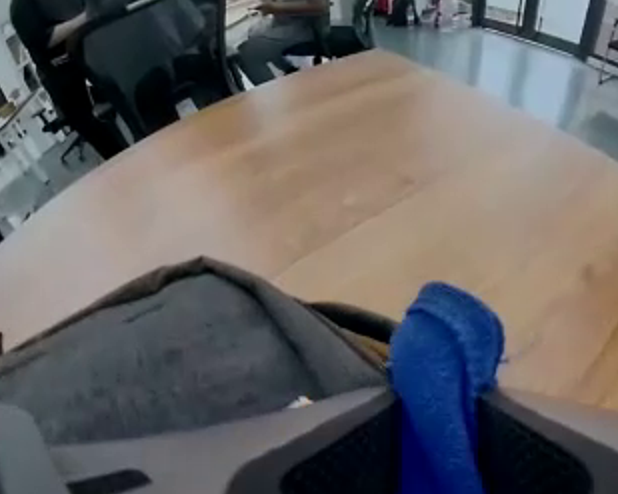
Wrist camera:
Q: Tell me which of pixel x=471, y=65 and pixel x=323, y=23 sits nearer to the lens.
A: pixel x=323, y=23
Q: Tell me which of pixel x=499, y=95 and pixel x=297, y=111 sits nearer to the lens.
A: pixel x=297, y=111
Q: Tell me which of pixel x=235, y=105 and pixel x=557, y=73 sits nearer to the lens.
A: pixel x=235, y=105
Q: Tell me the distance from the camera to pixel x=565, y=161. Measure in m. Leave out the unit.
A: 0.27
